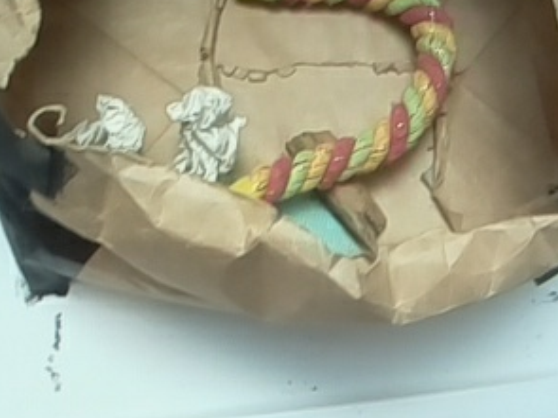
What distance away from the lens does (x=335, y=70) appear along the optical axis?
320 mm

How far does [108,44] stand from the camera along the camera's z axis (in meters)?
0.32

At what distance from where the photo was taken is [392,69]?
320 mm

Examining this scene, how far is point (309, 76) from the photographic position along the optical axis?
0.32m

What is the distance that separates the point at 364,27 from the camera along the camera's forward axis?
325 millimetres

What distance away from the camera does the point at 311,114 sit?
0.32 m

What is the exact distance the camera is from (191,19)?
32.4cm

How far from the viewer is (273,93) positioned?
1.041 feet

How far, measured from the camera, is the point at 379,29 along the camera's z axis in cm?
32.5
